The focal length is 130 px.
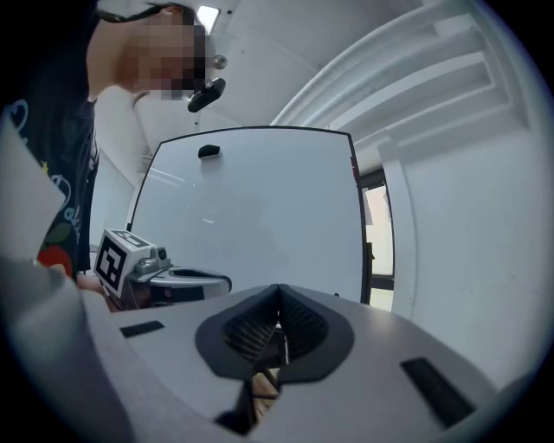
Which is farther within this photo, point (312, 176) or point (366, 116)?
point (366, 116)

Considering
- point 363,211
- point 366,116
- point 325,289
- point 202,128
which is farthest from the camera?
point 202,128

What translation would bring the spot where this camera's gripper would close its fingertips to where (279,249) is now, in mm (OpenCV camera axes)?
(10, 54, 367)

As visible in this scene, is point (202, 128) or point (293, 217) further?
point (202, 128)

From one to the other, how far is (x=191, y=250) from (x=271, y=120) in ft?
8.238

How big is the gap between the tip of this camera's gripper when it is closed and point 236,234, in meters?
0.414

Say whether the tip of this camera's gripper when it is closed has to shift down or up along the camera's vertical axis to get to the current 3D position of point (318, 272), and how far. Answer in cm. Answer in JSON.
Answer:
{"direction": "down", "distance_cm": 13.7}

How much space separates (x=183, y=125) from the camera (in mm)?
2019

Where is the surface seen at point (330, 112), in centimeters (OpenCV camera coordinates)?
(35.9, -75.3, 71.4)

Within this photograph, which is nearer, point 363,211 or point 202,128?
point 363,211

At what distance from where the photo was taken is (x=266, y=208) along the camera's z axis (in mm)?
509

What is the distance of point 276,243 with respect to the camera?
479 mm

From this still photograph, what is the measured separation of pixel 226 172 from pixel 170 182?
0.332 meters

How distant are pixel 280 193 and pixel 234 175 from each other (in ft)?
0.735

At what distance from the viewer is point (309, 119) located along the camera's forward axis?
825mm

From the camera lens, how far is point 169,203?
0.528 metres

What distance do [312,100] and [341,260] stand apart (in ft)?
3.192

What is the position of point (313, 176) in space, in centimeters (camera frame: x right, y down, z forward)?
(15.3, -19.2, 53.5)

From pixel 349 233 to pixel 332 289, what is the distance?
0.740 ft

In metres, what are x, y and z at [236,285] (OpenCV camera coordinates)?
(-0.156, 0.245, 0.447)

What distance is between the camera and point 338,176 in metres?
0.533

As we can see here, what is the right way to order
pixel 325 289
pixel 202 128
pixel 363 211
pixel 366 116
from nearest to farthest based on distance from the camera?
pixel 325 289 < pixel 363 211 < pixel 366 116 < pixel 202 128

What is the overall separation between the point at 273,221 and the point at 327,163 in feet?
1.184

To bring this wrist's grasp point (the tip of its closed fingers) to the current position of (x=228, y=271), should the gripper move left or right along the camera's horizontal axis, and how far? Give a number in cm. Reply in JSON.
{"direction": "left", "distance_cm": 18.0}

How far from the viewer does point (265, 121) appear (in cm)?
206.5

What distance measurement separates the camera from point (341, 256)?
0.460 m

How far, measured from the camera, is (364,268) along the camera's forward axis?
0.441m
